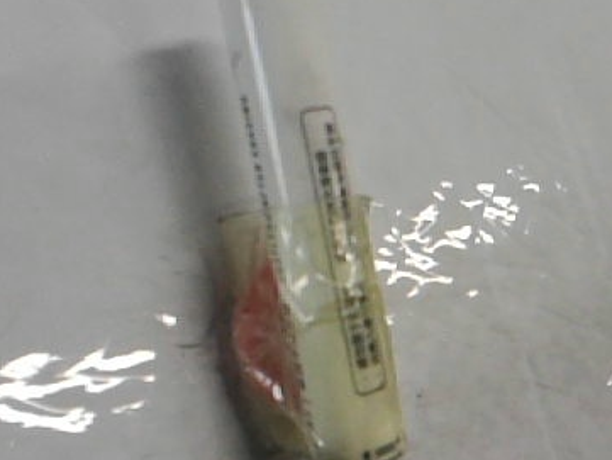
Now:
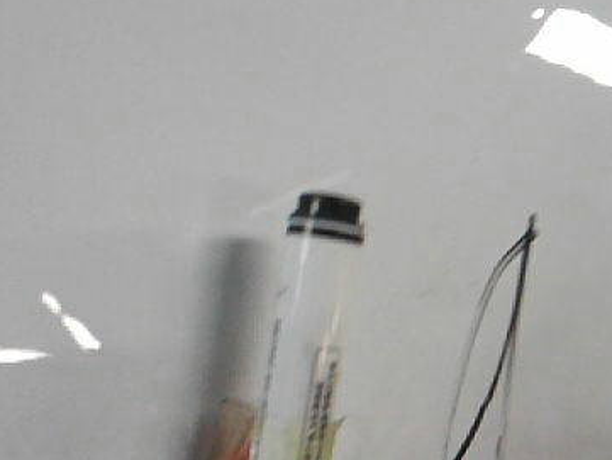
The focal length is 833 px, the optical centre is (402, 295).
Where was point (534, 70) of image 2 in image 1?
out of view
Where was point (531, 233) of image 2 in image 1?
out of view
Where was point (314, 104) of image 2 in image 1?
out of view
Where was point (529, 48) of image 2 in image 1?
out of view
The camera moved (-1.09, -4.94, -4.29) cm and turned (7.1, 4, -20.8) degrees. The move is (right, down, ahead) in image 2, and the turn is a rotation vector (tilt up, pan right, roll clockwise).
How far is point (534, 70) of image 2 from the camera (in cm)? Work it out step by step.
Same point in image 1: out of view, so can't triangulate
Estimated depth ~ 24.1 cm
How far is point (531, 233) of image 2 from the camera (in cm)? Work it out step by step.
Same point in image 1: out of view, so can't triangulate
Estimated depth ~ 24.9 cm
